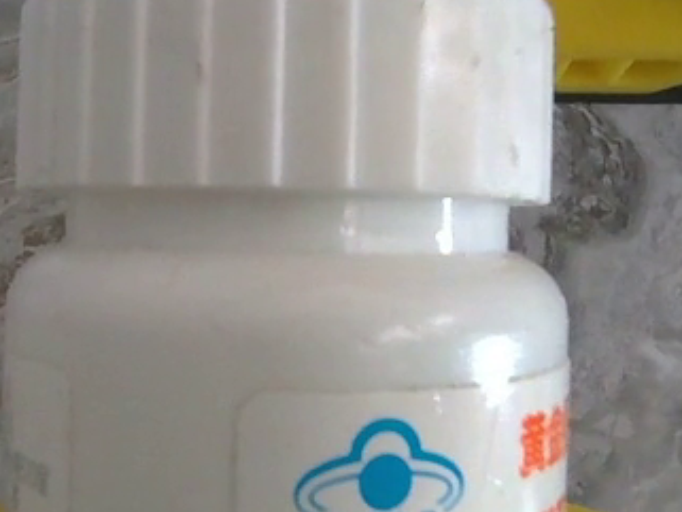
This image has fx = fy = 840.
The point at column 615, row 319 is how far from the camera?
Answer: 0.387m
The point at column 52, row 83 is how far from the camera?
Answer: 0.053m
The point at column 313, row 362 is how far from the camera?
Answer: 0.048m
